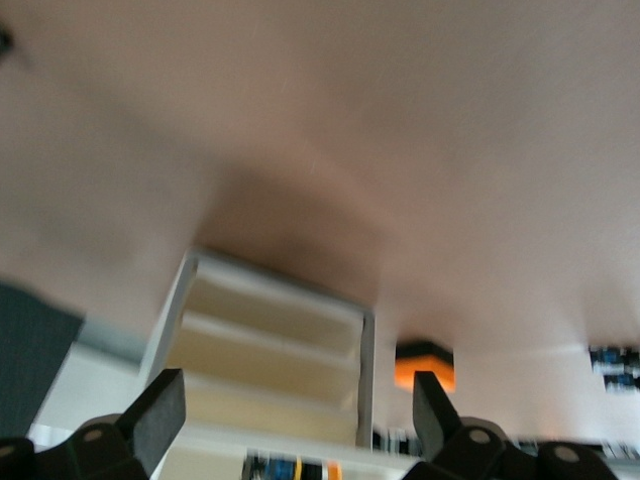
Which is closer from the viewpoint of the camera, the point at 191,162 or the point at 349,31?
the point at 349,31

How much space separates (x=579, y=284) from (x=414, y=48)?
1.177 feet

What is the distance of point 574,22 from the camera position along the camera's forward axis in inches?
8.73

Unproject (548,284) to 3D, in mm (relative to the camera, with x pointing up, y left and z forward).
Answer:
(-53, -271, 458)

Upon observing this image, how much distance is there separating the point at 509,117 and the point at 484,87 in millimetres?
34

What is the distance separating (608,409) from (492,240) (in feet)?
2.410

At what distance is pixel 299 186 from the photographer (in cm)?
37.5

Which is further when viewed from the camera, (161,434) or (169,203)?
(169,203)

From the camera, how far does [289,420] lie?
47.5 centimetres

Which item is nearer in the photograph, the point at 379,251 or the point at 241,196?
the point at 241,196

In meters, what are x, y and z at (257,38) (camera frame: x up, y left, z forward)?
(0.133, 0.041, 0.258)

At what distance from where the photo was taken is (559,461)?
9.3cm

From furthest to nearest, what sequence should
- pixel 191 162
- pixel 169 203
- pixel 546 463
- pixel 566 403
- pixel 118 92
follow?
1. pixel 566 403
2. pixel 169 203
3. pixel 191 162
4. pixel 118 92
5. pixel 546 463

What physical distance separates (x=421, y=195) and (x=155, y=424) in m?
0.294

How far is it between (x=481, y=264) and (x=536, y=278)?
7.1 cm

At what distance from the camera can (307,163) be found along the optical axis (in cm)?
34.9

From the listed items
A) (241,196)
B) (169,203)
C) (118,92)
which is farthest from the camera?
(169,203)

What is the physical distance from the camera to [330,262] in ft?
1.600

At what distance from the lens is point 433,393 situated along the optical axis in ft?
0.421

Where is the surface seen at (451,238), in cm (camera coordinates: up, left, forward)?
(0.2, -13.8, 40.9)

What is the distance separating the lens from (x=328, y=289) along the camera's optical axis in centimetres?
55.1

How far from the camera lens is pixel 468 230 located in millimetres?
395

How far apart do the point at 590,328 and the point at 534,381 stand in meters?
0.276
